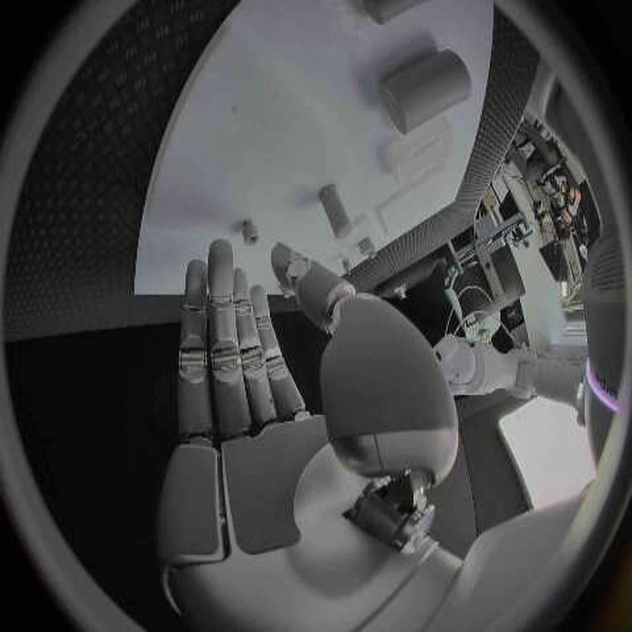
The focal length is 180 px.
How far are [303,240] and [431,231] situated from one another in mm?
387

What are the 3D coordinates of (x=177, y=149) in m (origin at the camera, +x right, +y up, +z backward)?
(-0.078, 0.077, -0.067)

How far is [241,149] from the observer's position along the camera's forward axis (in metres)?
0.09

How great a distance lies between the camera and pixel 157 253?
119 mm

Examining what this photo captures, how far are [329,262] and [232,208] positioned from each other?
0.21 m

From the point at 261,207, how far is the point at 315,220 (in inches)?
2.76

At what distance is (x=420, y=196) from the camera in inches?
8.41

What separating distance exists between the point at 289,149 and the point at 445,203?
33.4 centimetres

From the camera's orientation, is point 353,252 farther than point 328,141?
Yes

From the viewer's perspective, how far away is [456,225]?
0.42 metres

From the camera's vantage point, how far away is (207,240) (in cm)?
14.2

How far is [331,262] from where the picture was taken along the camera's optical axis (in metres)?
0.32

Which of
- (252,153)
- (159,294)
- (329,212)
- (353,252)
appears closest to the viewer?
(252,153)

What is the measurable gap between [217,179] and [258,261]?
0.12 metres

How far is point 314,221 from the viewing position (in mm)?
192

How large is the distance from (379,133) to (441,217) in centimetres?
34.2

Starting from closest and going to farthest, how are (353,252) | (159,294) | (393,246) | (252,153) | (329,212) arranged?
(252,153) → (329,212) → (159,294) → (353,252) → (393,246)

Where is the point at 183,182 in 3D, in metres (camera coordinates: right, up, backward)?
(-0.085, 0.070, -0.086)

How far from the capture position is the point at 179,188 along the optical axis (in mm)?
88

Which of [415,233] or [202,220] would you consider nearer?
[202,220]

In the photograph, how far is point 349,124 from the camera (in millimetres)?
100

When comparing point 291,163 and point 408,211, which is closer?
point 291,163

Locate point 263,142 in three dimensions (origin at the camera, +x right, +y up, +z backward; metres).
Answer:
(-0.031, 0.090, -0.093)
